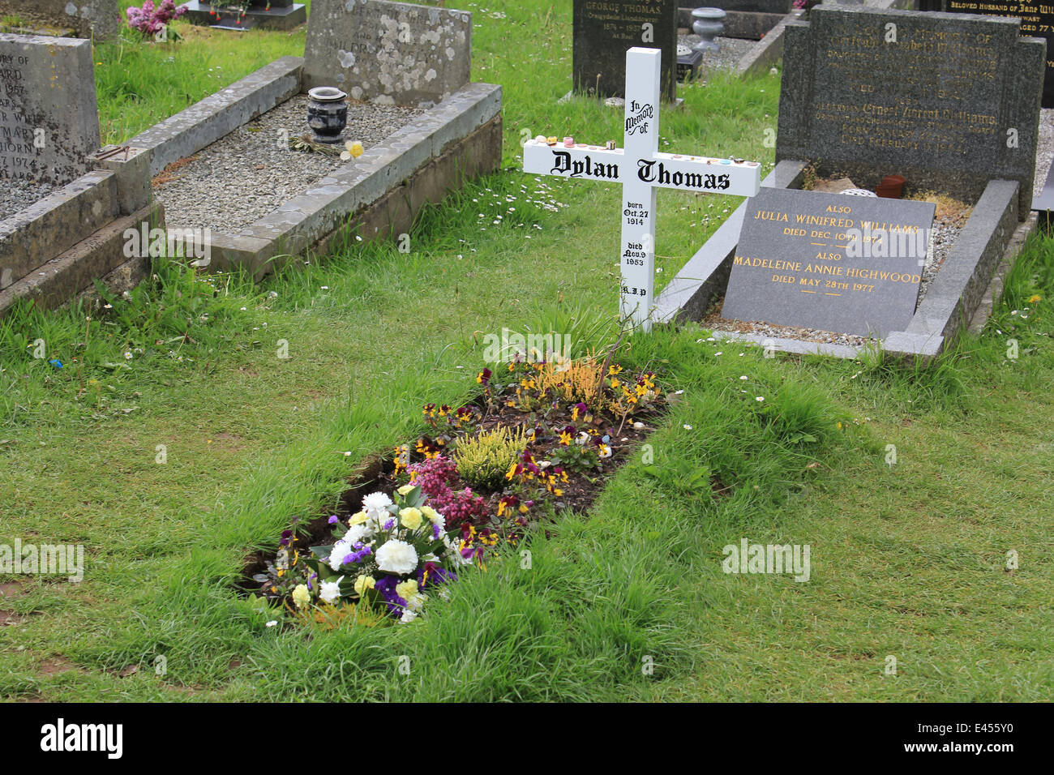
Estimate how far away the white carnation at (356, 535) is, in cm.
397.9
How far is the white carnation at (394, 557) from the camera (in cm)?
386.3
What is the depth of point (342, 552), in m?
3.928
